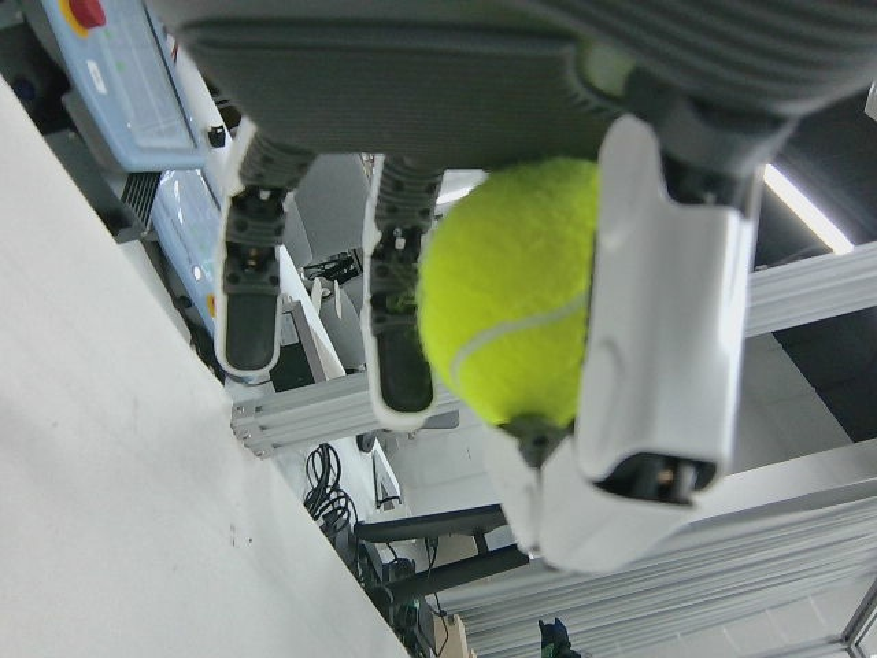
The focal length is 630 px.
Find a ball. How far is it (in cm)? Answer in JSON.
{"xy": [513, 294], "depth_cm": 10.9}
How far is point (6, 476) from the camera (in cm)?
34.0
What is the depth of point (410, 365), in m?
0.192
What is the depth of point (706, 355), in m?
0.076
